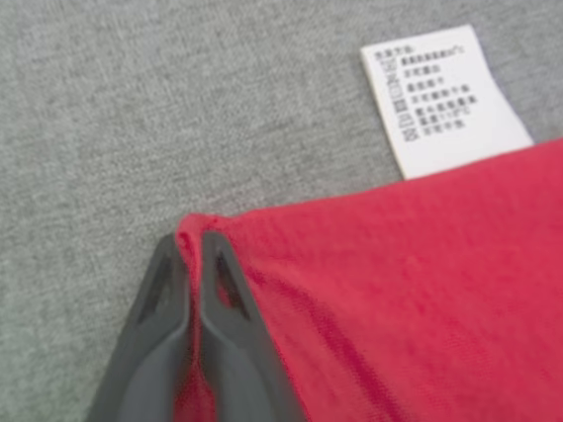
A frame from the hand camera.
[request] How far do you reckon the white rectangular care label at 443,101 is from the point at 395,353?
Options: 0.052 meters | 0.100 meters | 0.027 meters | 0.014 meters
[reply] 0.052 meters
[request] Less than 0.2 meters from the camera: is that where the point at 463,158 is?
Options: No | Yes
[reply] Yes
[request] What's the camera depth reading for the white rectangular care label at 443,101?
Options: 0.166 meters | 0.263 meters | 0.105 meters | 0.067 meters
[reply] 0.105 meters
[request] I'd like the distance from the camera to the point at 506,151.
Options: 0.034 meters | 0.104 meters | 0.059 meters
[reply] 0.104 meters
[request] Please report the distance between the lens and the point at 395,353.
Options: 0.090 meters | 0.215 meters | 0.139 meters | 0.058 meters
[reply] 0.090 meters
